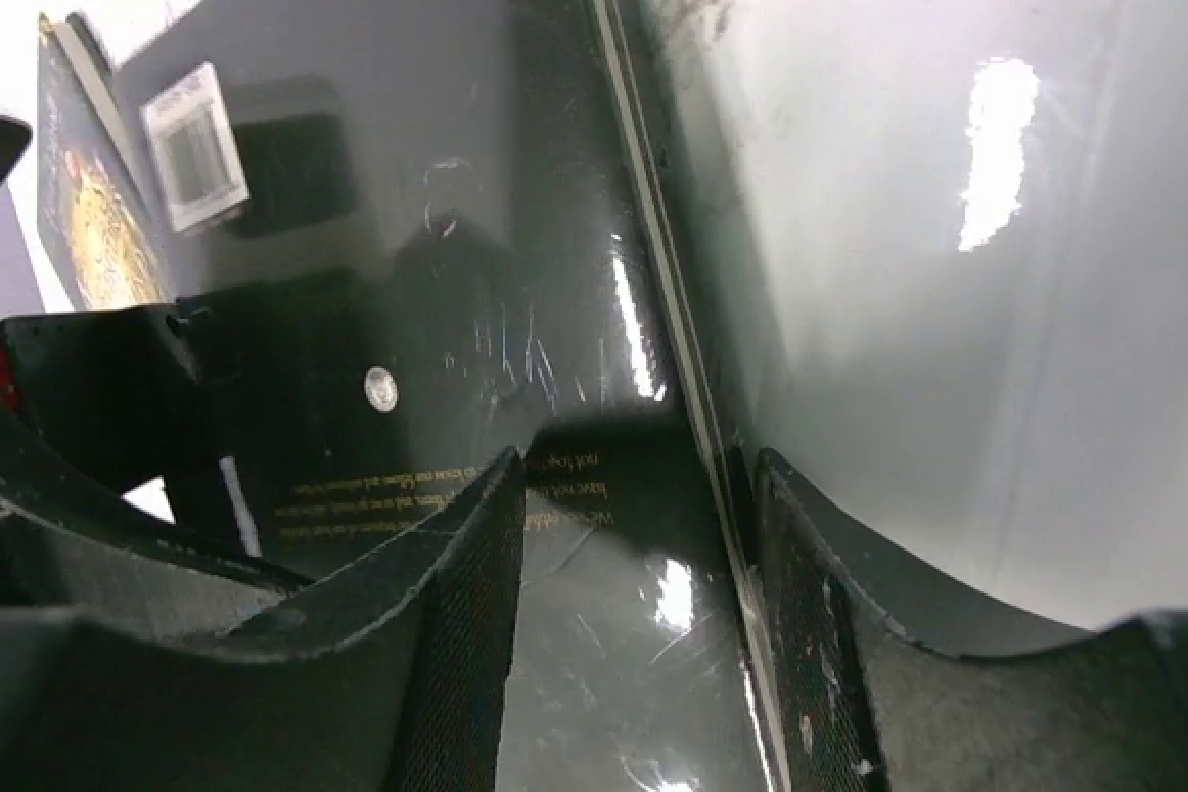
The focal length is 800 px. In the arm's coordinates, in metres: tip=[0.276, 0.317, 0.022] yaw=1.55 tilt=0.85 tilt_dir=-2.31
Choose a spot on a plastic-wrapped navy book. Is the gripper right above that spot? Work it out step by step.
Plastic-wrapped navy book: at (375, 166)
Spot straight below the gripper: (647, 461)
Gap right in the picture ≈ -0.073 m
Gap up in the picture ≈ 0.049 m
Picture right, in the arm's axes = (cos(yaw), sin(yaw)) = (cos(1.55), sin(1.55)) = (0.021, 1.000)
Picture up, in the arm's axes = (-sin(yaw), cos(yaw)) = (-1.000, 0.021)
Move = gap right × picture right + gap up × picture up = -0.073 × (0.021, 1.000) + 0.049 × (-1.000, 0.021) = (-0.051, -0.072) m
Target = tip + move = (0.276, 0.317) + (-0.051, -0.072) = (0.225, 0.245) m
Distance to move = √((-0.051)² + (-0.072)²) = 0.088 m
Lined up (within 0.02 m)? 0.088 ≥ 0.02, so no
